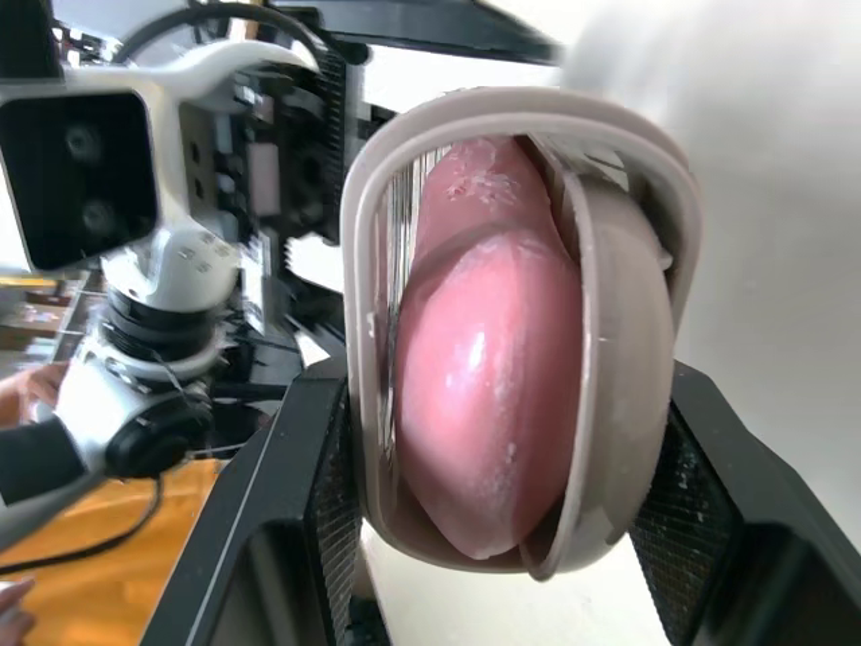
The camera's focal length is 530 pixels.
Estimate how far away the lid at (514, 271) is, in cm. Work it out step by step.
Actual size ≈ 6.2 cm
Opposite edges: (477, 570), (537, 88)
Size in the image = √((537 − 477)² + (570 − 88)²) = 486 px
Depth = focal length × actual size ÷ size in the image = 530 × 6.2 ÷ 486 = 6.8 cm
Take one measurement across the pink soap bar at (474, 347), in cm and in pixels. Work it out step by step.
Actual size ≈ 2.2 cm
Opposite edges: (397, 345), (580, 351)
Size in the image = √((580 − 397)² + (351 − 345)²) = 183 px
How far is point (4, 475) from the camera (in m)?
0.282
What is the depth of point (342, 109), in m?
0.159
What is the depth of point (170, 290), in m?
0.270
